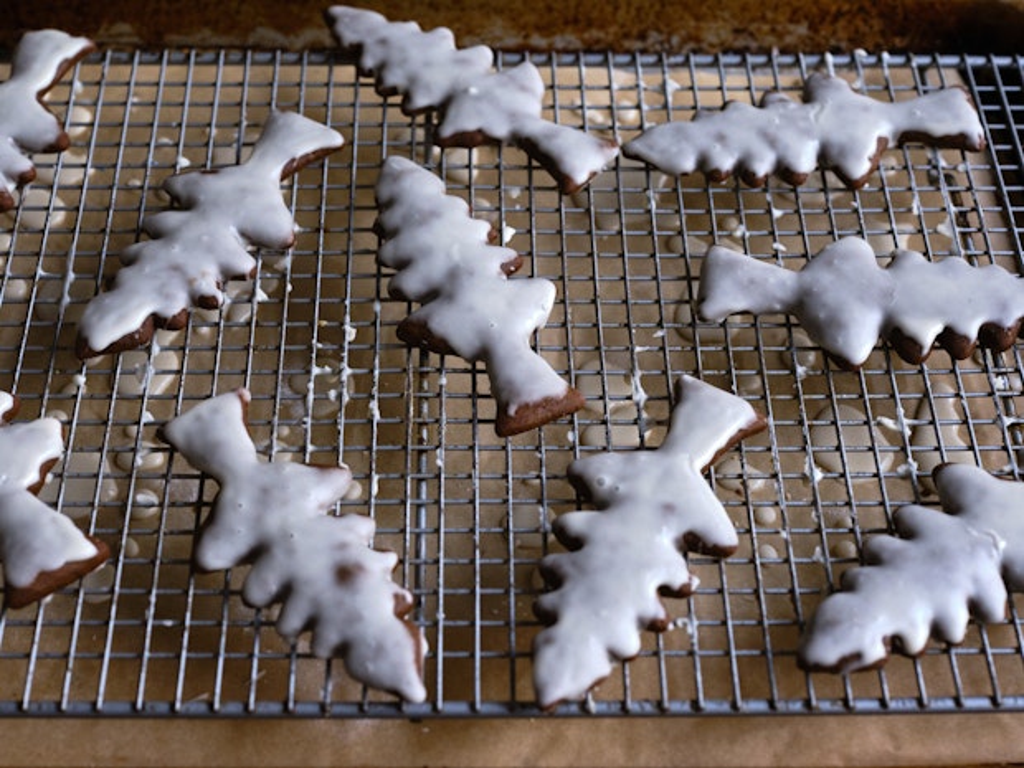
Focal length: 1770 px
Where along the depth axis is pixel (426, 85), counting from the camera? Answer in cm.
Pixel (426, 85) sits about 56.8 centimetres away.
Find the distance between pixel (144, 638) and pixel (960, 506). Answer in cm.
Best guess: 23.0 centimetres.
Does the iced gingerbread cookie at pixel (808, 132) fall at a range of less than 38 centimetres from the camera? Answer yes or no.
no
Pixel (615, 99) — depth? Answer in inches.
Maybe 24.1 inches.
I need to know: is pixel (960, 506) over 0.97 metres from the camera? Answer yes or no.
no
